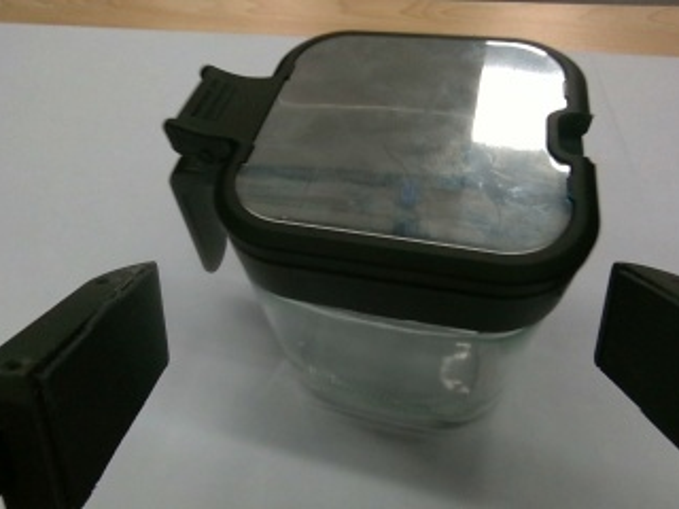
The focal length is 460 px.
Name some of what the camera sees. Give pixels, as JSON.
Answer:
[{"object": "clear container", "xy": [404, 244]}]

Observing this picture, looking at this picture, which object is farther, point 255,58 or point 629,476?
point 255,58

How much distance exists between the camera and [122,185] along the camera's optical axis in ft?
0.758

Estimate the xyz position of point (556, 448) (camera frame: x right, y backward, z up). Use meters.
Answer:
(0.065, -0.137, -0.058)

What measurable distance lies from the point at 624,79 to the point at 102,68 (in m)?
0.313

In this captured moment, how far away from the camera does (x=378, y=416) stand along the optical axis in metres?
0.150

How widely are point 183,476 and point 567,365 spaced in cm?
13.0

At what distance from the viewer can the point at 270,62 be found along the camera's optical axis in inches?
11.28

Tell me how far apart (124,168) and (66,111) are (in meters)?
0.079

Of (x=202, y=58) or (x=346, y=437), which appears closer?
(x=346, y=437)

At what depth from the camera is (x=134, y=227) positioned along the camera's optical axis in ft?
0.697

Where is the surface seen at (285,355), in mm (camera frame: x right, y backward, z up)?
(-19, -163, -36)

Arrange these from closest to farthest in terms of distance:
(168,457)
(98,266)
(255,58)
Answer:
(168,457) → (98,266) → (255,58)

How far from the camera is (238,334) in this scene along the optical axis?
6.81 inches

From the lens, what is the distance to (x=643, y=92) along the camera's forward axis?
0.745 feet

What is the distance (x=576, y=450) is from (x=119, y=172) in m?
0.233

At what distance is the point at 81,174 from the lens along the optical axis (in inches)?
9.45

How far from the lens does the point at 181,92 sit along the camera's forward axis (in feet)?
0.908
